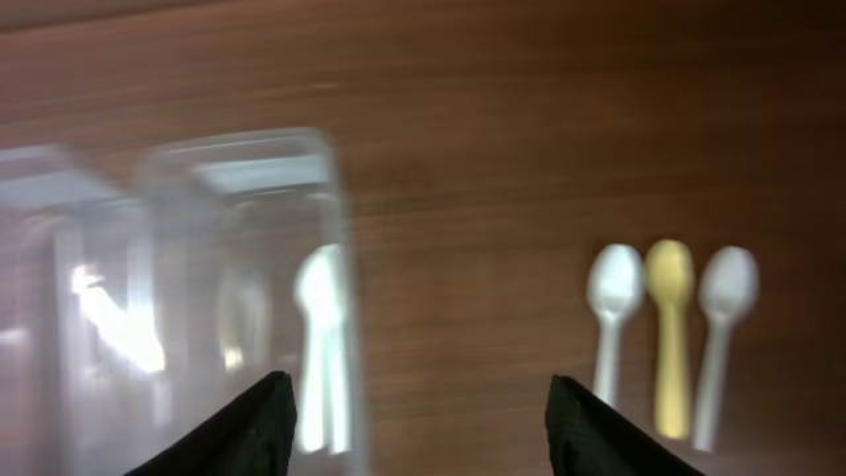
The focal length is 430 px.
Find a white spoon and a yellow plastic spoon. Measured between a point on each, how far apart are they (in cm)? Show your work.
White spoon: at (615, 282), depth ≈ 35.5 cm
Yellow plastic spoon: at (668, 258), depth ≈ 36.0 cm
Gap in the image plane ≈ 5.1 cm
Depth gap = 36.0 − 35.5 = 0.5 cm
Total distance = √(gap in the image plane² + depth gap²) = √(5.1² + 0.5²) = 5.1 cm
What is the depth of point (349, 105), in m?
0.398
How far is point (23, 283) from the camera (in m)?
0.373
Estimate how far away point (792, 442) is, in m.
0.346
